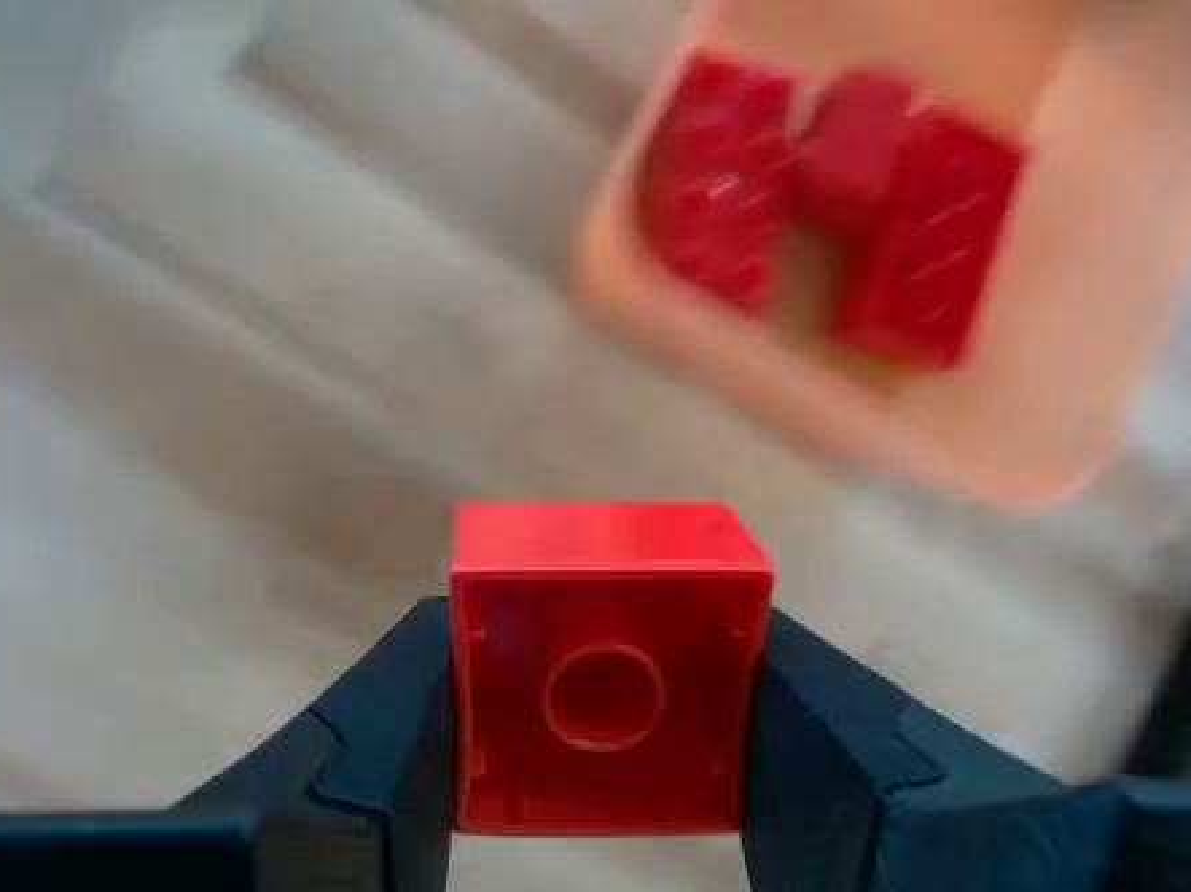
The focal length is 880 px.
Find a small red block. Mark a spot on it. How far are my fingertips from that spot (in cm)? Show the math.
Where the fingertips would meet: at (584, 635), depth ≈ 10.9 cm
Small red block: at (711, 178), depth ≈ 21.7 cm
Ahead = object depth − fingertip depth = 21.7 − 10.9 = 10.8 cm
Right of the fingertips ≈ 4.2 cm
Down from the fingertips ≈ -9.5 cm
Straight-line distance = √(ahead² + right² + down²) = √(10.8² + 4.2² + (-9.5)²) = 15.0 cm
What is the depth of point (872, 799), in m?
0.06
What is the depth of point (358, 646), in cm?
22.6
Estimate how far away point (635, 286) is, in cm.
18.4
